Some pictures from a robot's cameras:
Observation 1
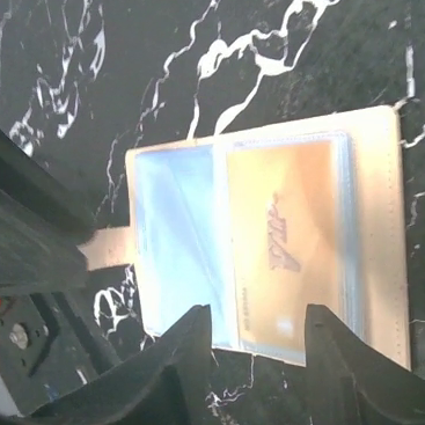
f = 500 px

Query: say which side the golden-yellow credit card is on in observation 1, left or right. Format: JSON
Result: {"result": "right"}
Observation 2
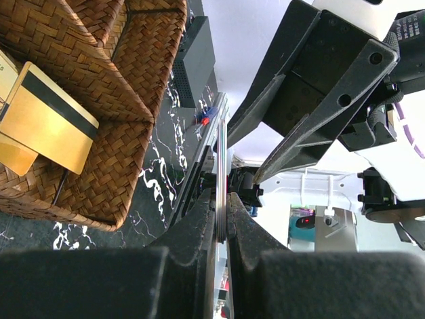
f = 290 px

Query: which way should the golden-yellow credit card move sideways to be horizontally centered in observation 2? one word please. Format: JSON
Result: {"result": "right"}
